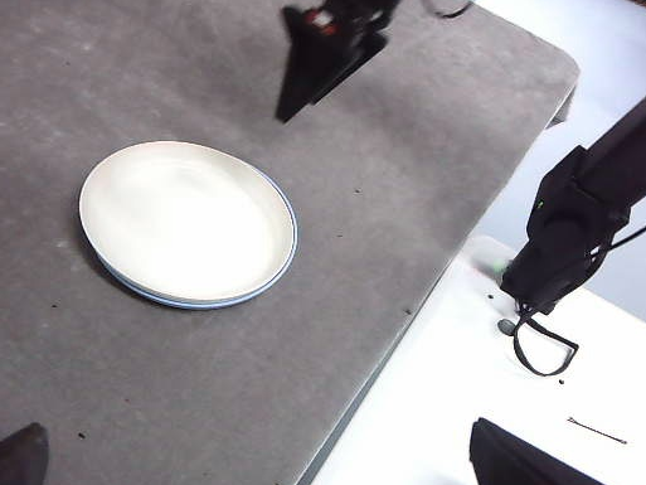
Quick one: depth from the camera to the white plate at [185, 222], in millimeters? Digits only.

568

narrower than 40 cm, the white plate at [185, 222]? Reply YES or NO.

YES

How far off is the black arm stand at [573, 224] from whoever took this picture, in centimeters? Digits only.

50.0

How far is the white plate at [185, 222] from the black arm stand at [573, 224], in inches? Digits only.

13.9

